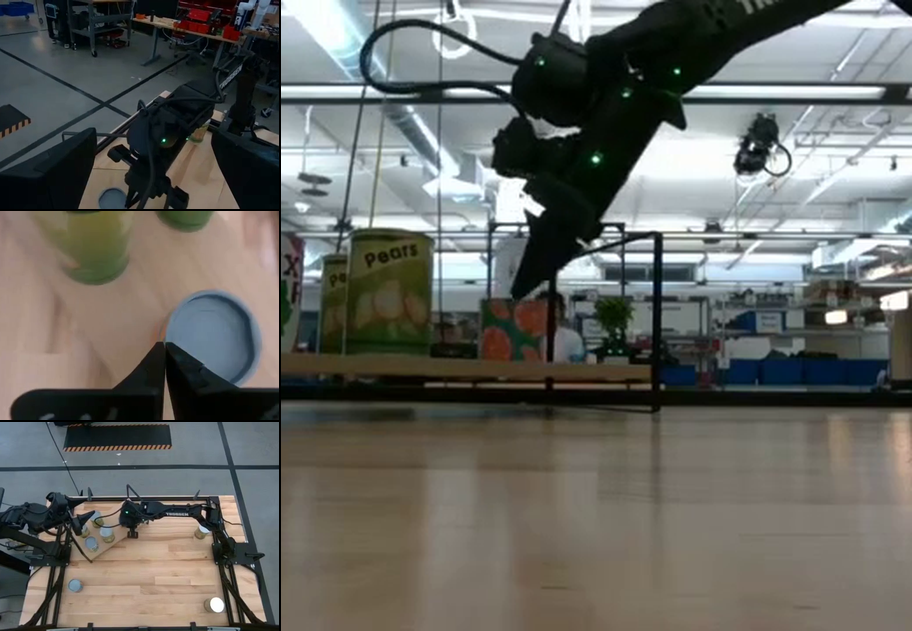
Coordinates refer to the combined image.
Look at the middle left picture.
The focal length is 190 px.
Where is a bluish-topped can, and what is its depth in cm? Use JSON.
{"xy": [214, 336], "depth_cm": 14.0}
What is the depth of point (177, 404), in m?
0.081
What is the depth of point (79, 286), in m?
0.169
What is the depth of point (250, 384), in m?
0.178
